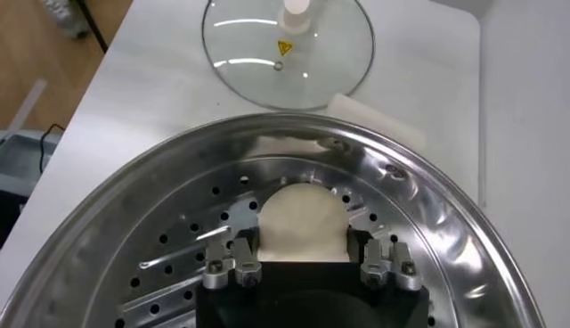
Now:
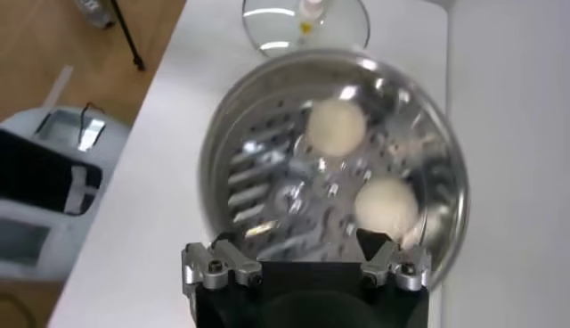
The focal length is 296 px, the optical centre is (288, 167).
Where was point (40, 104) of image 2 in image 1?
[6, 126]
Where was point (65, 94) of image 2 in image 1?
[36, 111]
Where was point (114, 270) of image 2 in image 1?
out of view
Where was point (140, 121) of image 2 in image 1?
[45, 184]
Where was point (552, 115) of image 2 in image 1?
out of view
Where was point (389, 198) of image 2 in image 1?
out of view
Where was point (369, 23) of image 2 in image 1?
[373, 38]
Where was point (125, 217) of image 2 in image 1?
out of view
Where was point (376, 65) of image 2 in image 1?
[374, 137]
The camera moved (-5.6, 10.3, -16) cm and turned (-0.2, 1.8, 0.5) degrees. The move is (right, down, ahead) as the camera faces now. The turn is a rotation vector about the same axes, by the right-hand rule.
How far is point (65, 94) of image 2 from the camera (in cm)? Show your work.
Match in image 1: (36, 111)
Lens distortion: small
Corrected for the turn = (36, 111) rotated by (0.2, -1.8, -0.5) degrees = (19, 111)
Disparity in x = 19 - 65 = -46 px
Pixels from centre = 19 - 288 = -269 px
Depth = (focal length * move right - pixels from centre * move ahead) / disparity = (296 * (-5.6) - (-269) * (-16)) / (-46) = (-1657.6 - 4304) / (-46) = -5961.6 / (-46) = 129.6 cm
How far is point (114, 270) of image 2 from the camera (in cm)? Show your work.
Match in image 1: out of view, so can't triangulate
Depth by eye: about 44.3 cm
